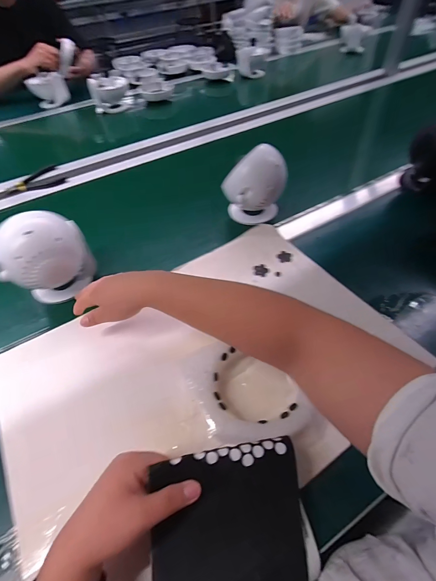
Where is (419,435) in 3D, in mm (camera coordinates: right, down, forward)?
(127, 92, 187)

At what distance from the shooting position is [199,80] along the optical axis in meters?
1.186

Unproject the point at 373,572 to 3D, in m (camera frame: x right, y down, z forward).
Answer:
(0.117, 0.212, 0.222)

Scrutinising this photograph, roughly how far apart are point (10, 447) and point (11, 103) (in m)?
1.276

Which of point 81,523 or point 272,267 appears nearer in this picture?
point 81,523

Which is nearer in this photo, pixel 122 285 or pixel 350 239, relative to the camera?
pixel 122 285

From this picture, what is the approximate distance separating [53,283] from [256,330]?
31.3 centimetres

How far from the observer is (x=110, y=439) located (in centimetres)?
34.1

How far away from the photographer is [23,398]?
1.240 ft

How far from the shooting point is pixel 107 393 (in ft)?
1.241

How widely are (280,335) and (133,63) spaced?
4.899ft

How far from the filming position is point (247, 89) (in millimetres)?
1237

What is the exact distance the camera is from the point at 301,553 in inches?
10.57

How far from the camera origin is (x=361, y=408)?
0.826 feet

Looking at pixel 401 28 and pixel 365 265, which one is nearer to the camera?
pixel 365 265

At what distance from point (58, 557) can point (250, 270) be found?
1.322ft

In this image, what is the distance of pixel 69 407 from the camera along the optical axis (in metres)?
0.370

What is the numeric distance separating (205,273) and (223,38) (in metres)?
1.547

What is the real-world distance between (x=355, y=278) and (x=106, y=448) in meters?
0.423

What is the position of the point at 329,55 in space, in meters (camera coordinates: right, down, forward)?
(0.535, -1.126, 1.415)

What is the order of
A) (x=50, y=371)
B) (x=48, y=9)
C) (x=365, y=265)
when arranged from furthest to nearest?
(x=48, y=9) > (x=365, y=265) > (x=50, y=371)

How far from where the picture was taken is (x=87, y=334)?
1.393 feet

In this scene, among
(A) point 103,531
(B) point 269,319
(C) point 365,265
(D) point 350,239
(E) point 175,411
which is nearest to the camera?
(A) point 103,531
